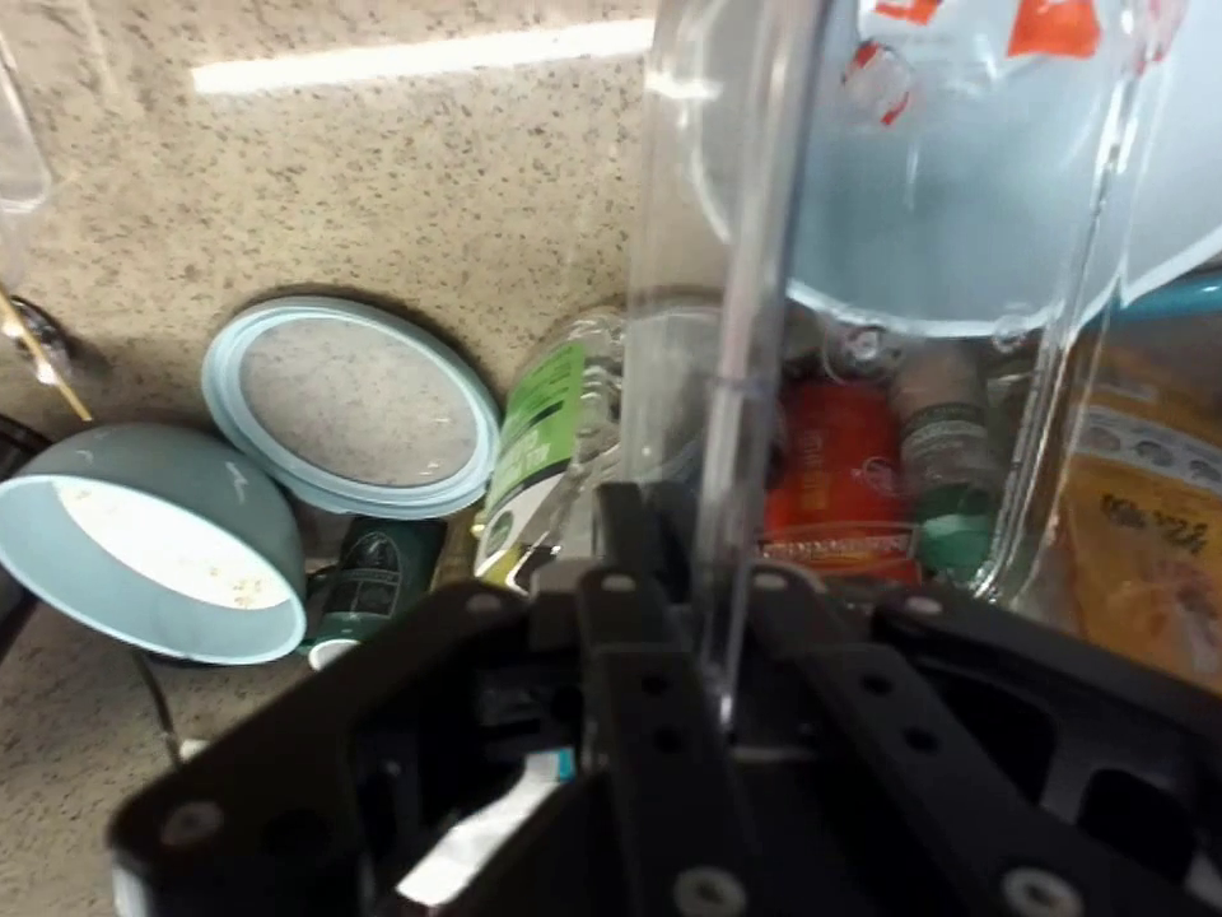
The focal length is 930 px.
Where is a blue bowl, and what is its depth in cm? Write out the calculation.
Position in the image: (141, 494)
Endpoints: (0, 483), (302, 584)
Apparent size = sqrt((302 - 0)^2 + (584 - 483)^2) = 318 px
Real size: about 19.5 cm
Depth = focal length * real size / apparent size = 930 * 19.5 / 318 = 57.0 cm
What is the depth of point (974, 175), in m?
0.35
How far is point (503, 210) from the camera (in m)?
0.45
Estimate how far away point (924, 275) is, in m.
0.34
